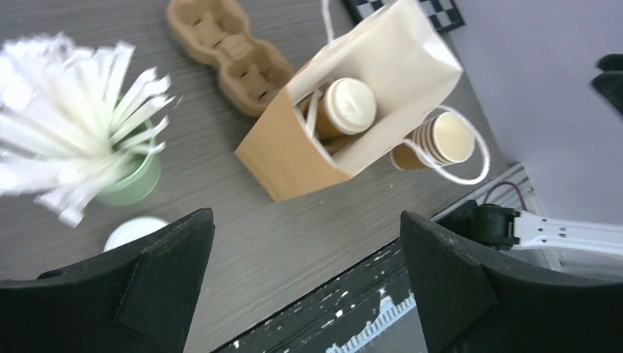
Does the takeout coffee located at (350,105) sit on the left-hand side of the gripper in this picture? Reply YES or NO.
NO.
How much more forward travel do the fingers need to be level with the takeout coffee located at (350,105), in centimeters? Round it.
About 32cm.
